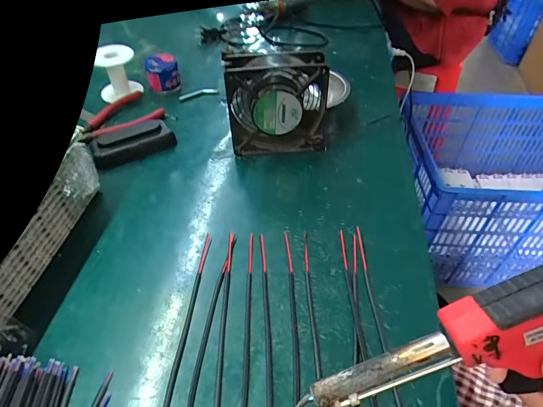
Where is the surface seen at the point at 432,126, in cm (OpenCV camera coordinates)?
(53.6, -25.7, 122.4)

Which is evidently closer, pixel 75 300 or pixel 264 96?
pixel 75 300

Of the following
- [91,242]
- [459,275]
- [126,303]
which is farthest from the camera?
[459,275]

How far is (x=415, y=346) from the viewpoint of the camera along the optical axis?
0.692 ft

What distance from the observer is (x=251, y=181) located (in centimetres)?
45.8

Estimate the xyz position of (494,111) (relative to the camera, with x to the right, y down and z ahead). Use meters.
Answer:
(0.729, -0.301, 1.203)

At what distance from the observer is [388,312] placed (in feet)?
1.083

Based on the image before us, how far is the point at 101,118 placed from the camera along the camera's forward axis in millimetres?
531

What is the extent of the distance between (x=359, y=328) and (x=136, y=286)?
0.211 m

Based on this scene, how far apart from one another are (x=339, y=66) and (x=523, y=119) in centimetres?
94.8

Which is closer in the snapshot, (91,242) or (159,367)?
(159,367)

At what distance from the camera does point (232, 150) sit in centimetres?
48.1

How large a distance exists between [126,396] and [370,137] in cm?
41.0

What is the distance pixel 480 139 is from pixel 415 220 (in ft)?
3.528

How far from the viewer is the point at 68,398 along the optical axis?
28.9 centimetres

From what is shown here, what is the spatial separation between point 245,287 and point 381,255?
0.456ft

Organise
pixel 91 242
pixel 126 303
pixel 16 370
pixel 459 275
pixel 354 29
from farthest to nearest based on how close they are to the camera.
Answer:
pixel 459 275, pixel 354 29, pixel 91 242, pixel 126 303, pixel 16 370

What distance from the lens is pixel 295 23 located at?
2.331 ft

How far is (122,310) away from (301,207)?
0.210 m

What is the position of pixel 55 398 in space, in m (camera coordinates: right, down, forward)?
(-0.167, 0.151, 0.285)

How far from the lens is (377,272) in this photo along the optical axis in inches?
13.92

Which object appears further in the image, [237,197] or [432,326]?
[237,197]

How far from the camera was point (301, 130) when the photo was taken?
457 mm
